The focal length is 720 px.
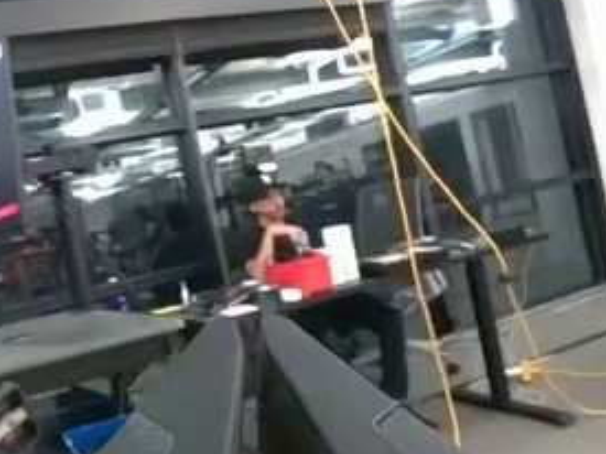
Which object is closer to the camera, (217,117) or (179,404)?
(179,404)

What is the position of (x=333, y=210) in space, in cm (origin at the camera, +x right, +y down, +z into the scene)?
(14.8, -8.9, 394.1)

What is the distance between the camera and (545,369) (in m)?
3.46

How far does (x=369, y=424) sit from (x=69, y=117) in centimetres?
352.1

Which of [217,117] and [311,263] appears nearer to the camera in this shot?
[311,263]

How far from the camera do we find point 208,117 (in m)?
3.65

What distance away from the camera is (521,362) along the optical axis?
141.14 inches

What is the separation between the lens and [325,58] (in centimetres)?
395.9

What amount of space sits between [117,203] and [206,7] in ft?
3.56

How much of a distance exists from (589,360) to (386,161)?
1.39m

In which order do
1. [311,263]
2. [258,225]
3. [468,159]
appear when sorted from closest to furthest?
[311,263] → [258,225] → [468,159]

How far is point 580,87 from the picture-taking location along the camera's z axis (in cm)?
479.4

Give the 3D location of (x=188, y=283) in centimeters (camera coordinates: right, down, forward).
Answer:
(-58.1, 28.2, 356.9)

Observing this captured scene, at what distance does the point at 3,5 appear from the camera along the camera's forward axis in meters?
3.12

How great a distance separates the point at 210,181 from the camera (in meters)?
3.62

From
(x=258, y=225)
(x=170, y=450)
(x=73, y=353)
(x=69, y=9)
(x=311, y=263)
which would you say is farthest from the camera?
(x=258, y=225)

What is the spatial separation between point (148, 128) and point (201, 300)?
1.20 m

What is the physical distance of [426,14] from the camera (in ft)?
14.27

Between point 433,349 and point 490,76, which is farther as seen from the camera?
point 490,76

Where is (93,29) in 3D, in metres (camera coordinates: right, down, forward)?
(-1.015, -0.961, 3.361)

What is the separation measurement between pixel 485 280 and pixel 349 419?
291.1 cm

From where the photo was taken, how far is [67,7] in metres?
3.25

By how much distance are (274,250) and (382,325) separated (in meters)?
0.53
